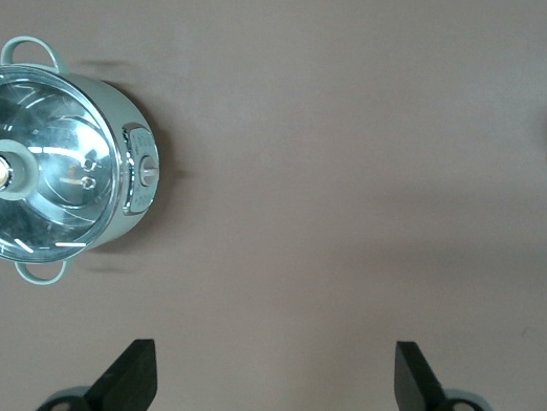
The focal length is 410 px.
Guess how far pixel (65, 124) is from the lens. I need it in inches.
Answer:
22.7 inches.
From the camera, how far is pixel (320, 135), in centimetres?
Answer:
60.5 centimetres.
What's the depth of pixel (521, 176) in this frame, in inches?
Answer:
22.9 inches.
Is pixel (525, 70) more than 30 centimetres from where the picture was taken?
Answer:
Yes.
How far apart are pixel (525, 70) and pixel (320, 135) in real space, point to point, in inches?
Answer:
12.2 inches.
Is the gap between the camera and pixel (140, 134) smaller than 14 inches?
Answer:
No.
